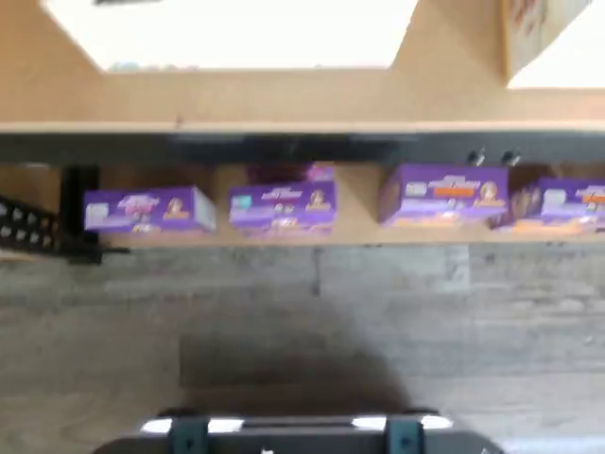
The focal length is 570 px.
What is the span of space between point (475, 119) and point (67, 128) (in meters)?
0.202

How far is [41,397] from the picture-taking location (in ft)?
3.324

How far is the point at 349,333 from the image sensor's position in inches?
40.10

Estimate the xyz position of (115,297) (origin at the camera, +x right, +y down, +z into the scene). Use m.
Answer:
(-0.350, 0.108, 1.029)

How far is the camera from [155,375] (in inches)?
39.94

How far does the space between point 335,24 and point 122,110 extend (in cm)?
11.6

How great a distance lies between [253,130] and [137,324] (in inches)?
32.06

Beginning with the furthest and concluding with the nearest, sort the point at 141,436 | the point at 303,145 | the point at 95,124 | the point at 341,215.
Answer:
the point at 341,215, the point at 141,436, the point at 303,145, the point at 95,124

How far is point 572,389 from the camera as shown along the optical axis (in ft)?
3.307

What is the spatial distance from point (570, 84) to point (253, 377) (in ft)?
2.728

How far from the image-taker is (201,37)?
246 millimetres

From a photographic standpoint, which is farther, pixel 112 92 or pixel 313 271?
pixel 313 271

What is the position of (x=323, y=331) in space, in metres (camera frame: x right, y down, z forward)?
(0.024, 0.169, 1.020)

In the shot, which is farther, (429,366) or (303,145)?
(429,366)

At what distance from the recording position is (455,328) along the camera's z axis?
101.8cm

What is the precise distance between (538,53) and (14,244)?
0.681m

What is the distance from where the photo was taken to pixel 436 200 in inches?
29.40

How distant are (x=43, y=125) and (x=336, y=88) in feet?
0.477

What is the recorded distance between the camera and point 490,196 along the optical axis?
2.466 feet

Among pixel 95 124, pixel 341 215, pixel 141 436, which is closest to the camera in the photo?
pixel 95 124

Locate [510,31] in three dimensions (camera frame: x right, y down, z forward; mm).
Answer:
(98, -101, 281)

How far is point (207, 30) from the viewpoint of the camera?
24.0 centimetres
